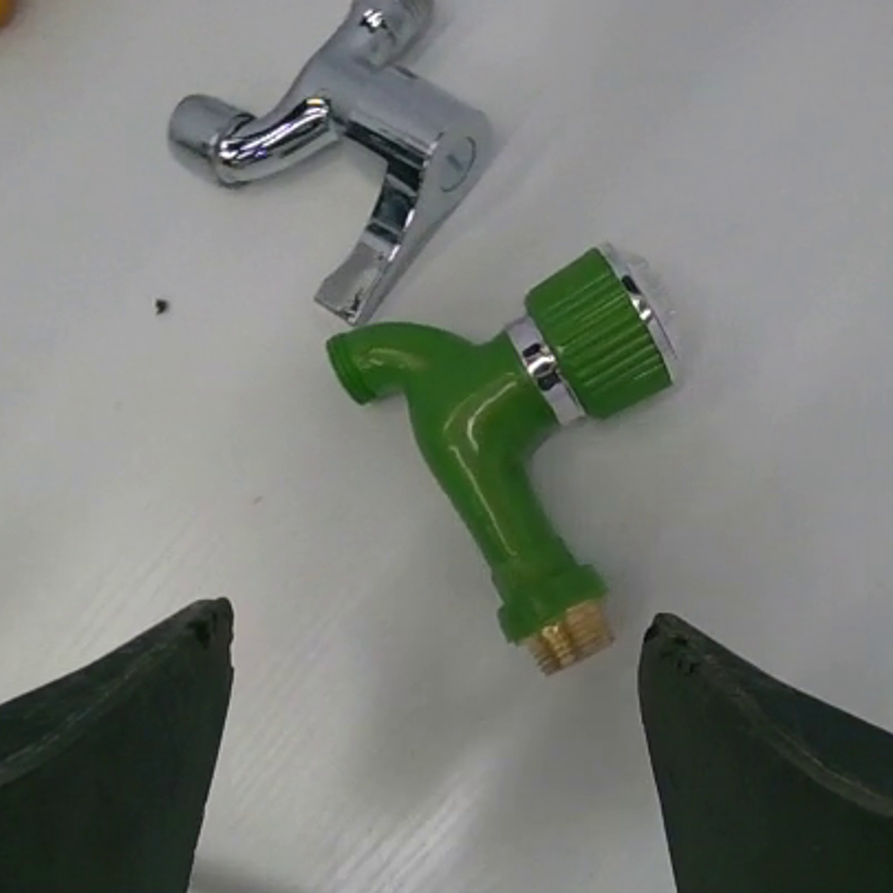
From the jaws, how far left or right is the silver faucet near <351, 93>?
Left: 0.024m.
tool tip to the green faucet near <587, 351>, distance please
~0.086m.
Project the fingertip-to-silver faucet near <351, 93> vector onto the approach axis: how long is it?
~0.158m.
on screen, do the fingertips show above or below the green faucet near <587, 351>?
Below.
